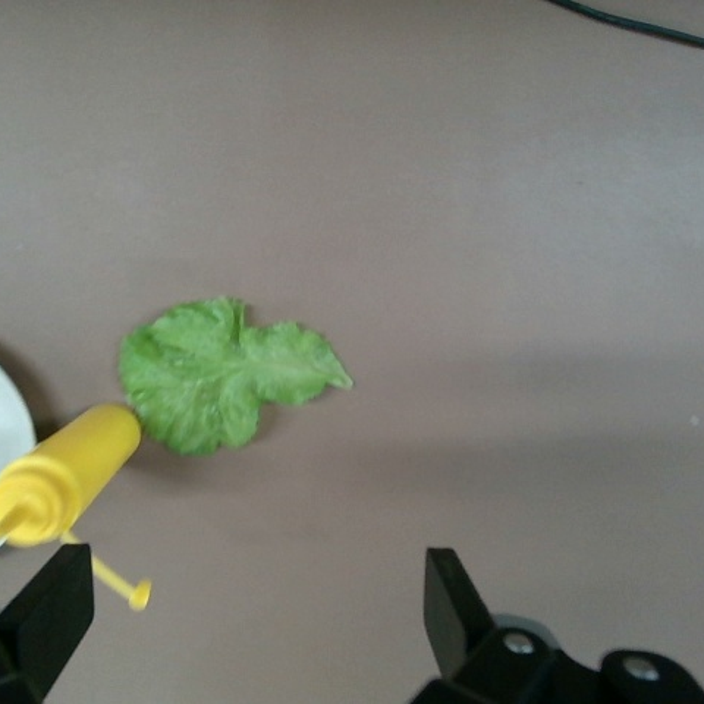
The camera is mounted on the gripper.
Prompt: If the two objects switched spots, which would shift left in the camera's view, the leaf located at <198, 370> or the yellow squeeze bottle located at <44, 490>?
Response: The leaf

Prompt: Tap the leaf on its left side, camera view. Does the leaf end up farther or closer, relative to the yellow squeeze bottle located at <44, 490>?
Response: Farther

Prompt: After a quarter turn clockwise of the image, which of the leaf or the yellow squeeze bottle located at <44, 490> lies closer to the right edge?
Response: The leaf

